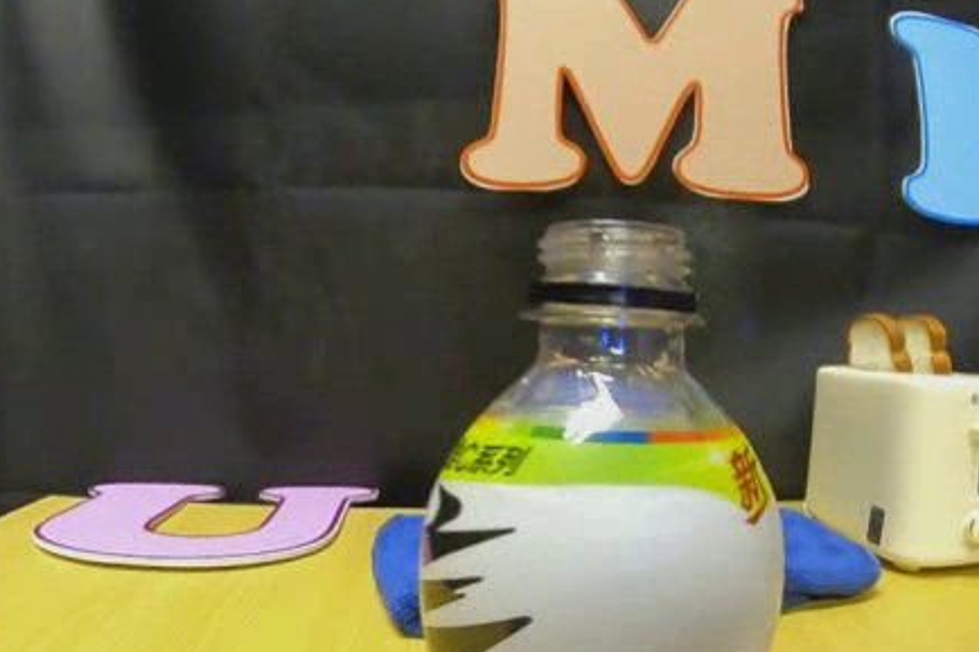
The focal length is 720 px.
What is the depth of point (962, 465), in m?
0.488
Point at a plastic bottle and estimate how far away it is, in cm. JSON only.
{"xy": [598, 515], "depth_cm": 10.7}
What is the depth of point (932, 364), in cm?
56.3
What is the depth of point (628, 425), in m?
0.116
